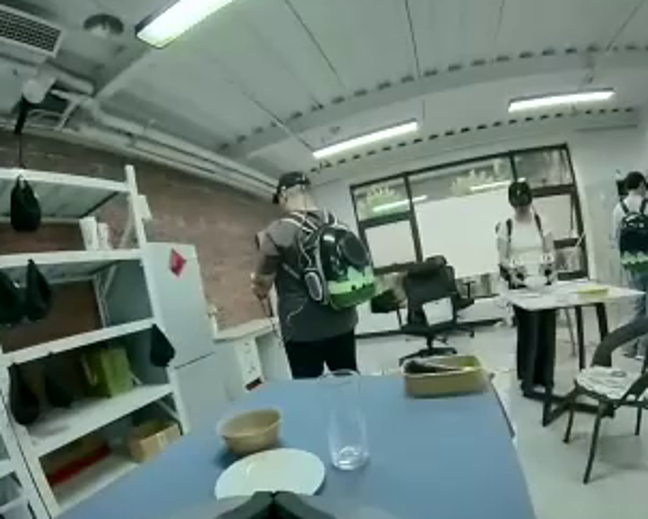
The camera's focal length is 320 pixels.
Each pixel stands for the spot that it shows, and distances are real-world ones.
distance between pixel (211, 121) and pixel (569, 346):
4.36 m
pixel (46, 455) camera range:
1.22 m
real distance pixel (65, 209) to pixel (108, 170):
0.77 m
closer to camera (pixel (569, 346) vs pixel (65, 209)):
pixel (65, 209)
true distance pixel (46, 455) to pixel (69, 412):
0.38 m
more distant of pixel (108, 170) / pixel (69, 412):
pixel (108, 170)
